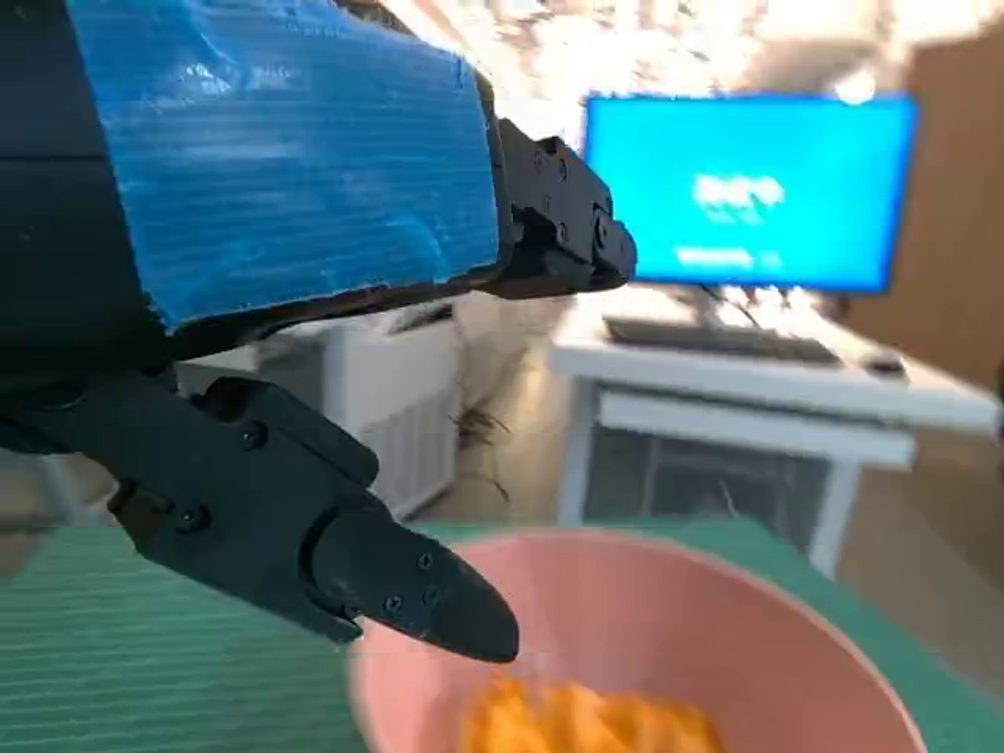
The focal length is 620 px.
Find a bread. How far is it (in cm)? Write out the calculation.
Location: (587, 725)
Edges: (466, 715), (705, 715)
Size in pixels = 705 - 466 = 239 px
Physical size ≈ 9.7 cm
Distance from the camera = focal length · physical size / size in pixels = 620 · 9.7 / 239 = 25.2 cm
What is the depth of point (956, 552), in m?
2.095
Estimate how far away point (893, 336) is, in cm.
370.7
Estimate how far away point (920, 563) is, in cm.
200.1
